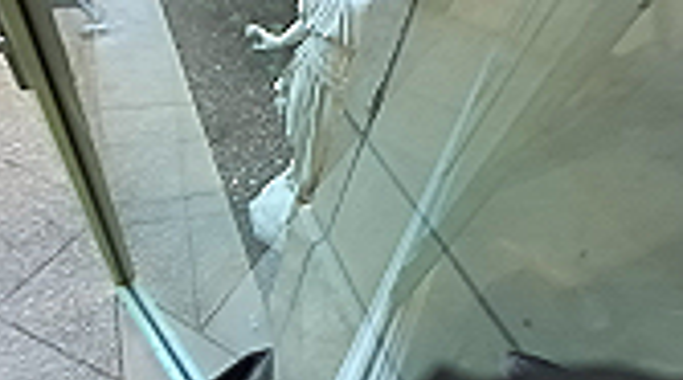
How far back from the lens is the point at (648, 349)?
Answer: 0.172 m
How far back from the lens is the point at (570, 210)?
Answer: 0.188 m
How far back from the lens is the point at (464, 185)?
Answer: 0.243 m
